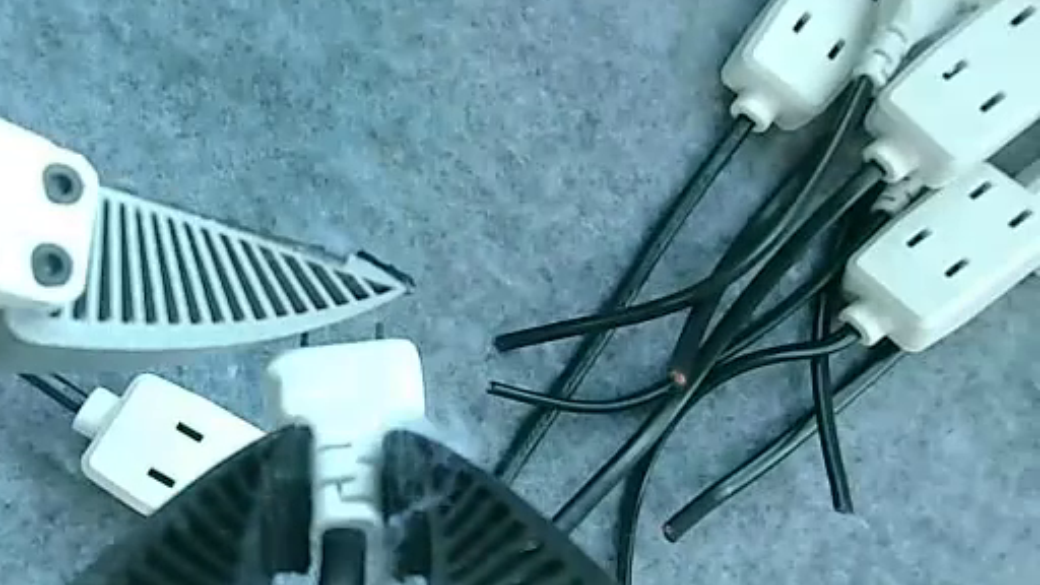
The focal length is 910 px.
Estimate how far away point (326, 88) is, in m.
0.252
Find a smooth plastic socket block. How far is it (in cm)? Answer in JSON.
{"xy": [159, 441], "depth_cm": 21.4}
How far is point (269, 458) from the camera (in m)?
0.117
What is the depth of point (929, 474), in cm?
25.4
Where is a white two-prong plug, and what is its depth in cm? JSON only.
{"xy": [338, 388], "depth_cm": 12.8}
